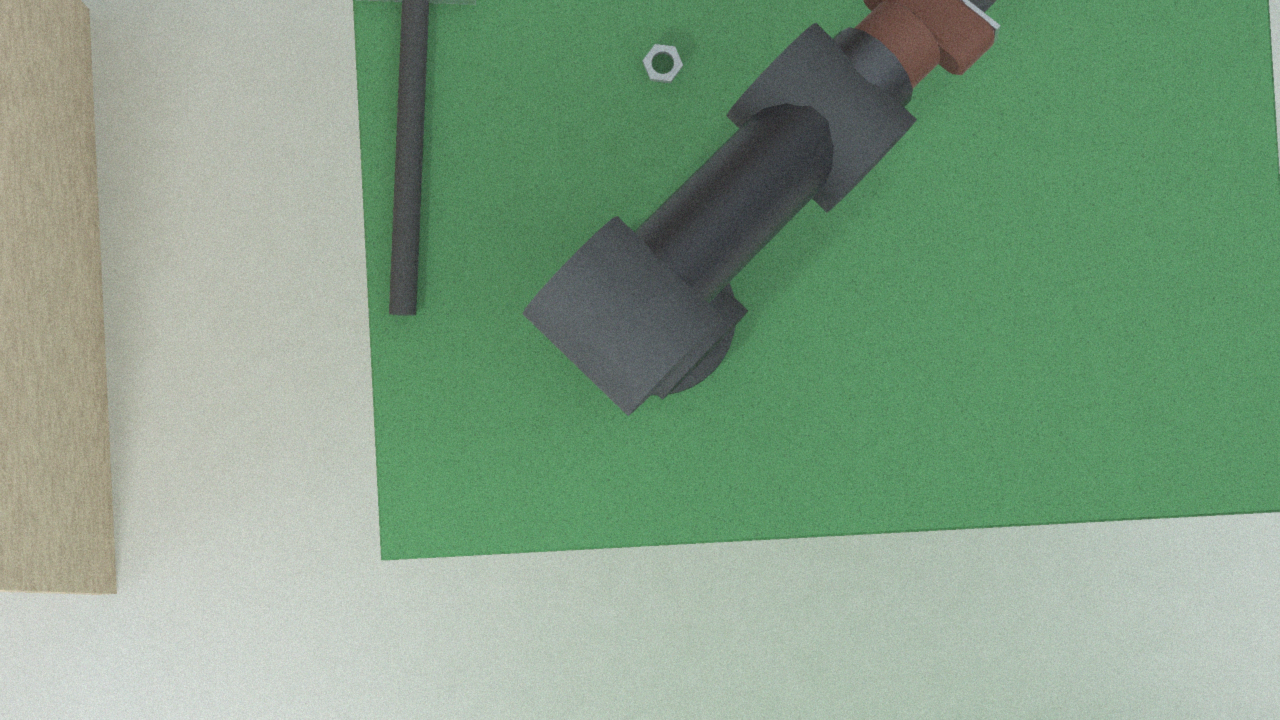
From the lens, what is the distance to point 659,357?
3525 mm

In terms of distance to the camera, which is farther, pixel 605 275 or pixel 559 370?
pixel 559 370

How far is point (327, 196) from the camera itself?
4.805 metres

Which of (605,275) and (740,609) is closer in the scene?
(605,275)

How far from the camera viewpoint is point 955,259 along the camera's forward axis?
13.298 feet

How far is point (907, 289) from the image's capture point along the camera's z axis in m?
4.052

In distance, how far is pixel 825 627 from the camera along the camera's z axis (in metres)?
4.778

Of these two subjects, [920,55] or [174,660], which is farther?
[174,660]

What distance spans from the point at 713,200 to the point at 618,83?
1.523ft

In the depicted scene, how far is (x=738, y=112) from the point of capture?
3.739 metres

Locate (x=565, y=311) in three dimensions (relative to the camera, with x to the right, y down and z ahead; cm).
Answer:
(-5.9, -3.9, 353.6)

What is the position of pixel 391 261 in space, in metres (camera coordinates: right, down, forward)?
(-0.226, -0.090, 4.037)

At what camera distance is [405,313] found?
4025mm

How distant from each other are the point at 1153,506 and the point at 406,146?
75.5 centimetres

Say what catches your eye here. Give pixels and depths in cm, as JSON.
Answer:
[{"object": "nut", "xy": [669, 52], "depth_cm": 404.7}]

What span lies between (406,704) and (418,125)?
941 millimetres

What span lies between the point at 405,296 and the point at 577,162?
0.660 feet

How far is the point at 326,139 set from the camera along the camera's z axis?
480.8 cm
